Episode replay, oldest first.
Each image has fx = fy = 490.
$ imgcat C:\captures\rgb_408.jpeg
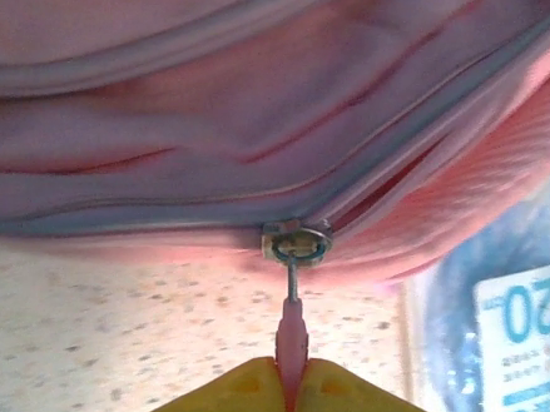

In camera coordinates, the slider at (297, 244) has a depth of 4.8 in.
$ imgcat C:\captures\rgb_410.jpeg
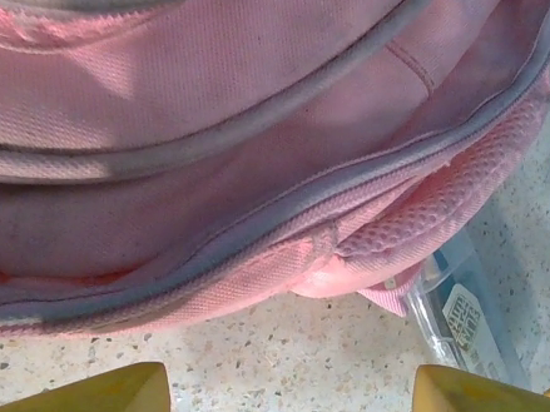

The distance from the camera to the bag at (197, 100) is 4.1 in.
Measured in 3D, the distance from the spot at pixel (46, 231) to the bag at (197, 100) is 1.6 in.
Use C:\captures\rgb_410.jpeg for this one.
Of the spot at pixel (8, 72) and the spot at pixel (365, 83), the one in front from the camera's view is the spot at pixel (8, 72).
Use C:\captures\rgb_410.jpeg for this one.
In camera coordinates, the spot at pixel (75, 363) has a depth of 6.0 in.
